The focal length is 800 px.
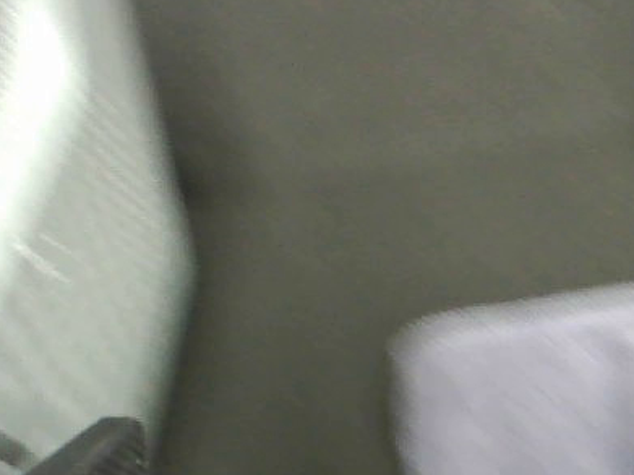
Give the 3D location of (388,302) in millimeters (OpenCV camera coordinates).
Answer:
(30, 28, 338)

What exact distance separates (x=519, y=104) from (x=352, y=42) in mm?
96

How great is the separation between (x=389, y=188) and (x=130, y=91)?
0.13 metres

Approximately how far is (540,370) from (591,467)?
0.140 feet

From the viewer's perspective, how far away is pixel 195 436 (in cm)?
30.6

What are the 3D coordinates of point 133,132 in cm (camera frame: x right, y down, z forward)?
(-6.4, -3.7, 29.4)

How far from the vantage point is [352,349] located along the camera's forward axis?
32.5 cm

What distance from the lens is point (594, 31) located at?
17.36 inches

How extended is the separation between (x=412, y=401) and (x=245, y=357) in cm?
6.9

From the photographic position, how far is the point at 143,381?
0.32m

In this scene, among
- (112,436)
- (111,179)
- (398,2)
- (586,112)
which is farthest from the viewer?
(398,2)

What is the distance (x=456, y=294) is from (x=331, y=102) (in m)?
0.13

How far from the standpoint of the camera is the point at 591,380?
31.3cm

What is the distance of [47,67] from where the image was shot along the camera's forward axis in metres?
0.20

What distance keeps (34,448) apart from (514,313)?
0.633ft

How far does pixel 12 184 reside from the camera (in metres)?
0.19

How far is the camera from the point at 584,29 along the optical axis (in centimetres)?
44.2

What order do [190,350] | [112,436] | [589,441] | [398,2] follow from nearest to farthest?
[112,436] < [589,441] < [190,350] < [398,2]

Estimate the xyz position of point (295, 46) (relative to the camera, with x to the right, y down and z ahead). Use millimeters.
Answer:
(-11, -102, 433)

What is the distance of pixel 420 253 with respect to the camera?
0.35 m

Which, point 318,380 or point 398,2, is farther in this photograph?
point 398,2

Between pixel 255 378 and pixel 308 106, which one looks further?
pixel 308 106

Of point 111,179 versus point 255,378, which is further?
point 255,378
